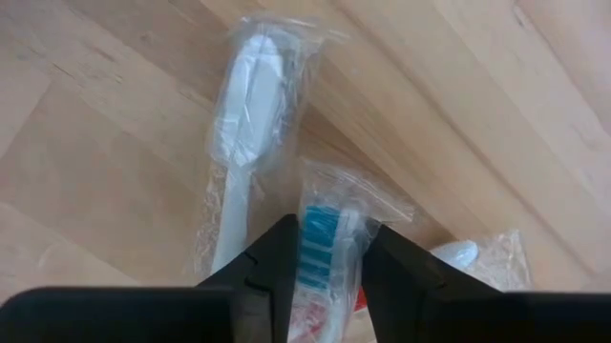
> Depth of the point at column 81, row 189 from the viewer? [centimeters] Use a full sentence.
Along the camera's viewing axis, the point at column 81, row 189 is 10.4 centimeters out.
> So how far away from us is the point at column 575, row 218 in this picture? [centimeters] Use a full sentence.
The point at column 575, row 218 lies at roughly 12.6 centimeters from the camera.
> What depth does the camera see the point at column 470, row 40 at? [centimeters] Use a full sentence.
From the viewpoint of this photo, the point at column 470, row 40 is 10.3 centimeters away.
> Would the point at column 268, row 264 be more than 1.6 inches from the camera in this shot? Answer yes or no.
yes
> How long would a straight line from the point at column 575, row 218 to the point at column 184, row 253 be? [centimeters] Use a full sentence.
distance from the point at column 575, row 218 to the point at column 184, row 253 is roughly 15.6 centimeters
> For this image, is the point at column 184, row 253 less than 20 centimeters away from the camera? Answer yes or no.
yes
